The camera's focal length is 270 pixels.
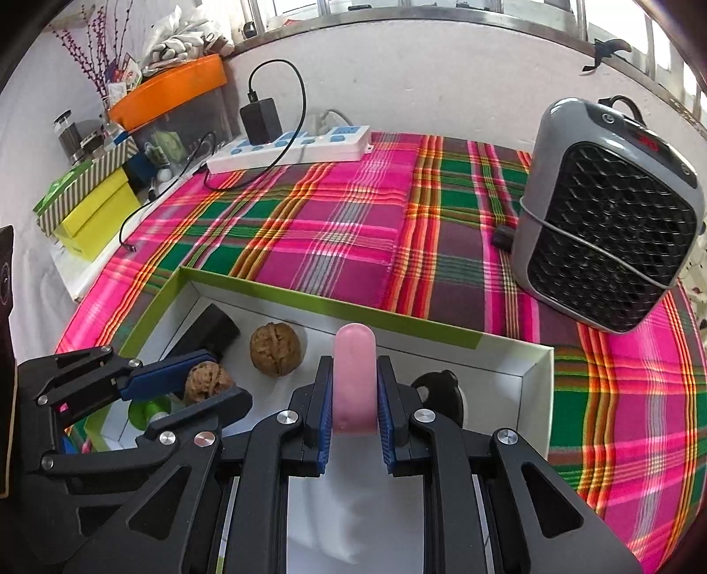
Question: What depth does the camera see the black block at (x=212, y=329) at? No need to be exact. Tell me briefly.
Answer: Approximately 15 centimetres.

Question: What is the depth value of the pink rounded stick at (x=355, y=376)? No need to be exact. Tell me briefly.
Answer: 11 centimetres.

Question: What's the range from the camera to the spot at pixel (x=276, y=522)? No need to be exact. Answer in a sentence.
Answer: It's about 4 centimetres away.

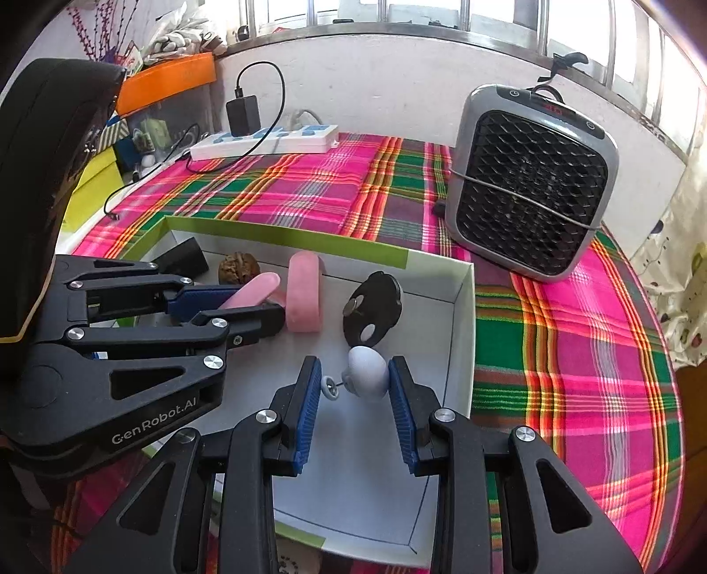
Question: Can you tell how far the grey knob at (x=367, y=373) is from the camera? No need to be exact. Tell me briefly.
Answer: Estimated at 11 centimetres.

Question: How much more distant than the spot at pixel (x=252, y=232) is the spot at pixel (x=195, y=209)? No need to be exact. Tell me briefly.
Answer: 8 centimetres behind.

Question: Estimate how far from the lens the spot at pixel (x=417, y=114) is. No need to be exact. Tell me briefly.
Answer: 39 centimetres from the camera.

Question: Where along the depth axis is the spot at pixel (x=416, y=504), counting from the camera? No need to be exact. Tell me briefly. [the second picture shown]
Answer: About 9 centimetres from the camera.

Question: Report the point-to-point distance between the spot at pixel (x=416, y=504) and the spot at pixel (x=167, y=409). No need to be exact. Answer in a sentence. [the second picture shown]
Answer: It comes to 11 centimetres.

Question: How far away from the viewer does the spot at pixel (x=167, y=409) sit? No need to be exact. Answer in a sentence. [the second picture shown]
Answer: I'd estimate 6 centimetres.

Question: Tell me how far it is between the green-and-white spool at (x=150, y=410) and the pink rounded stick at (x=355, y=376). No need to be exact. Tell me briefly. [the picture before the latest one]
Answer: About 12 centimetres apart.

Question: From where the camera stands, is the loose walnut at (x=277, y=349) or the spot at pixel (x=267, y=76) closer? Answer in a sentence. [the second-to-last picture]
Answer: It's the loose walnut at (x=277, y=349).

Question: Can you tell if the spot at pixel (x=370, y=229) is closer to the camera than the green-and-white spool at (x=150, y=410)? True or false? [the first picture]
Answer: False

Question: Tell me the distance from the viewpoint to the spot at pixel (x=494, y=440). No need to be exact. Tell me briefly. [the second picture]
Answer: Depth: 7 centimetres.

